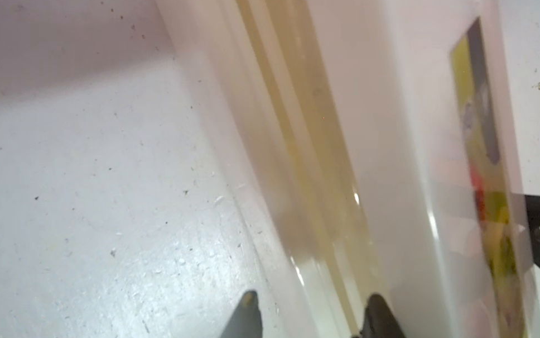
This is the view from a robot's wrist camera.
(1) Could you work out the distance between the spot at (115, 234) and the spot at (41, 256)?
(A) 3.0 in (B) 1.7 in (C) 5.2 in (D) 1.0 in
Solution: D
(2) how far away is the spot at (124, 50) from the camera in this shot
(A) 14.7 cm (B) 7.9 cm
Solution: A
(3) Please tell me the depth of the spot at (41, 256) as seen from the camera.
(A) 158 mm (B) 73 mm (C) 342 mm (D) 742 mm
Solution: A
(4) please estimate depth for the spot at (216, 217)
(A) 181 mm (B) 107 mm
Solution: A
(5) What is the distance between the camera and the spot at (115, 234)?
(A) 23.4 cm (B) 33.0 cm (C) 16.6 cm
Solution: C
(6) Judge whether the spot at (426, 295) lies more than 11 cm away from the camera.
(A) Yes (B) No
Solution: B
